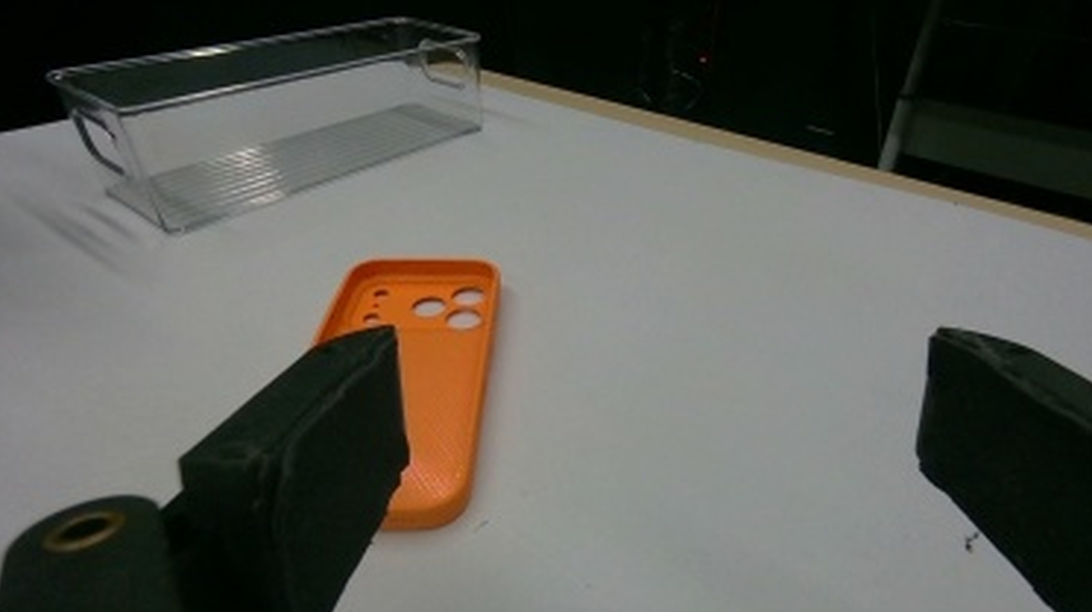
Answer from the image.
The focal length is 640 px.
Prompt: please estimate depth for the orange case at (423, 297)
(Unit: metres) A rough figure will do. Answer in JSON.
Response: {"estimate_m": 0.32}

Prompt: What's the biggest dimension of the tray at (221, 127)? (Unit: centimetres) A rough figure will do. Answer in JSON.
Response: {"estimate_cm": 26}

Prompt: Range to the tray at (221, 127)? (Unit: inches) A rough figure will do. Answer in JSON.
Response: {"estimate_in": 14}

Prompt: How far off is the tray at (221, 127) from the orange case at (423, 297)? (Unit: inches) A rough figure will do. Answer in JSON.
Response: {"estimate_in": 7}

